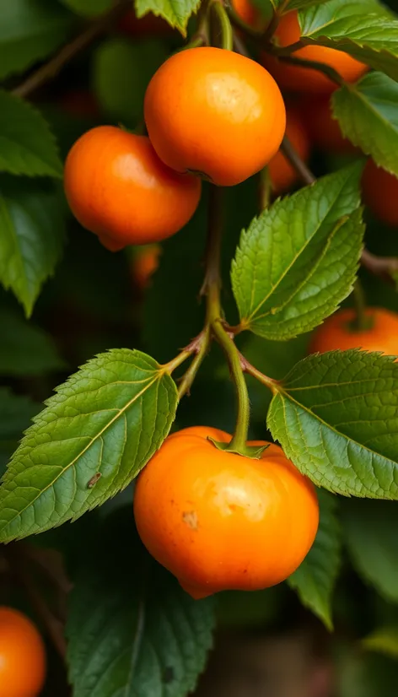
Input: What width must the gripper clear to close on the green leaf near (299,257)?
Output: About 1.9 inches across.
Input: In the real world, how wide is the ripe orange fruit near (223,514)?
Output: Approximately 2.6 inches.
Input: What's the end-to-end length of the green leaf near (299,257)?
Output: I'd say 3.2 inches.
